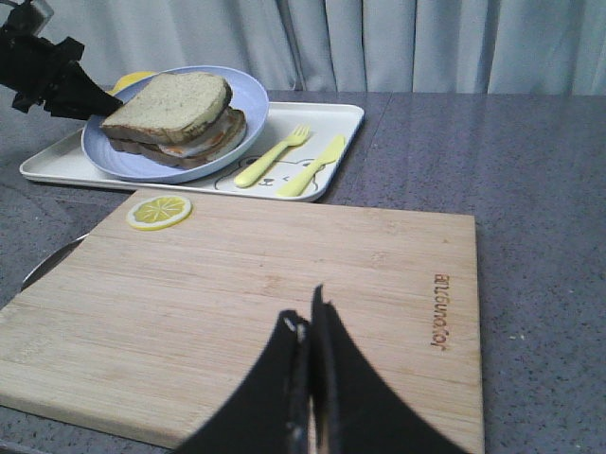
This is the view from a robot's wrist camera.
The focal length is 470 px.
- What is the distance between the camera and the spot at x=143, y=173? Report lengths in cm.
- 52.2 cm
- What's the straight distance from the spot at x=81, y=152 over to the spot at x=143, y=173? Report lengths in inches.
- 5.6 in
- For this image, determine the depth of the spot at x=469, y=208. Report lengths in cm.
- 43.9 cm
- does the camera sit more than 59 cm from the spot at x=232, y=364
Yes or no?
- no
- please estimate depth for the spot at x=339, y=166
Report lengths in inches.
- 20.9 in
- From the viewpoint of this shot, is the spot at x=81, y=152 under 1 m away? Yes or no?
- yes
